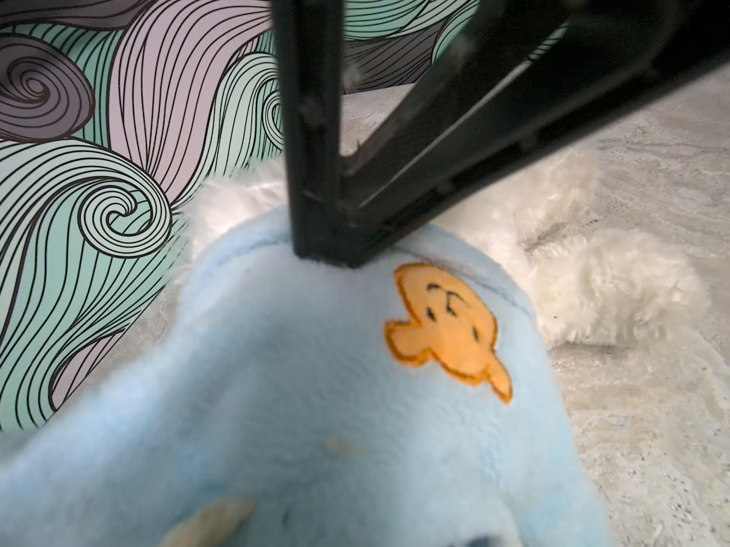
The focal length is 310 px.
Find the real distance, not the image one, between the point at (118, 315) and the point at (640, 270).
around 57.4 cm
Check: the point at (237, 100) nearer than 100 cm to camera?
yep
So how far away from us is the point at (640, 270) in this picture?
around 14.8 cm
